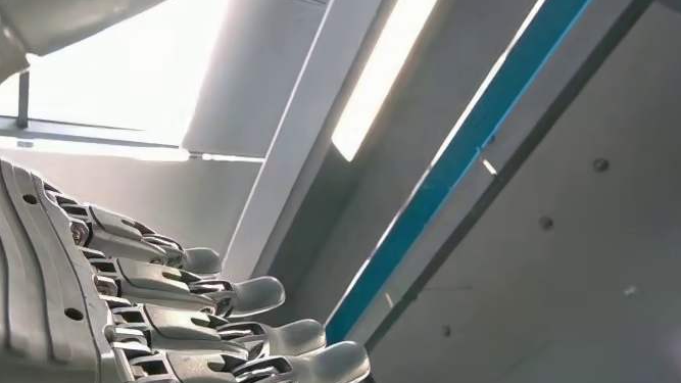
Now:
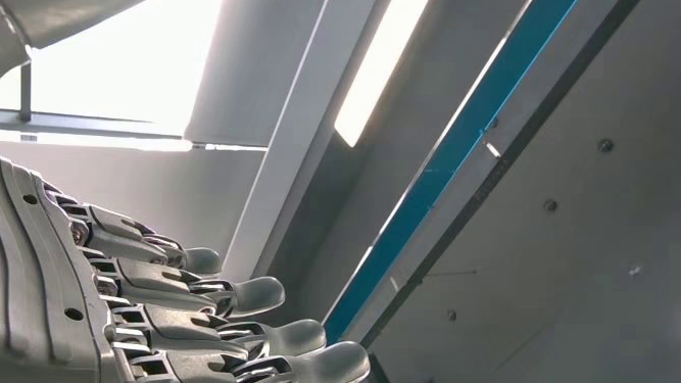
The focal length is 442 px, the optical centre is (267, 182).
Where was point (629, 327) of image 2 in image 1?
[624, 347]
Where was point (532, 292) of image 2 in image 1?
[527, 310]
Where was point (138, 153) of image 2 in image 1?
[135, 162]
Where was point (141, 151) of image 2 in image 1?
[138, 160]
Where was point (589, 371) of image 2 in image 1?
out of view
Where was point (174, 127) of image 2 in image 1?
[171, 137]
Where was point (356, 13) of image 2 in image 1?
[355, 27]
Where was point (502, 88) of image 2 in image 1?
[499, 107]
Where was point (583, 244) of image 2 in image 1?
[578, 263]
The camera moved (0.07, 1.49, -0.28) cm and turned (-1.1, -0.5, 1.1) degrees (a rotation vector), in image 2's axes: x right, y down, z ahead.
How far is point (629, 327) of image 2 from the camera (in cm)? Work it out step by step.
Same point in image 1: (624, 347)
Lens distortion: small
Corrected for the turn = (624, 347) rotated by (1.1, 0.5, -1.1) degrees = (631, 332)
Disparity in y = 332 − 327 = 5 px, too small to triangulate
Depth ≈ 138.3 cm
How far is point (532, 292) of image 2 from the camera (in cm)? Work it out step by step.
Same point in image 1: (527, 310)
Lens distortion: small
Corrected for the turn = (527, 310) rotated by (1.1, 0.5, -1.1) degrees = (533, 296)
Disparity in y = 296 − 292 = 4 px, too small to triangulate
Depth ≈ 163.0 cm
